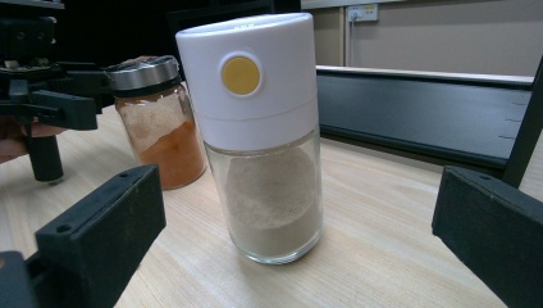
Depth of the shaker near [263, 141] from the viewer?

5.0 inches

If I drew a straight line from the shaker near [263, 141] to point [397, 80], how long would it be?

15.9 inches

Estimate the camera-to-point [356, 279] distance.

6.2 inches

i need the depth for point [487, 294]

5.5 inches

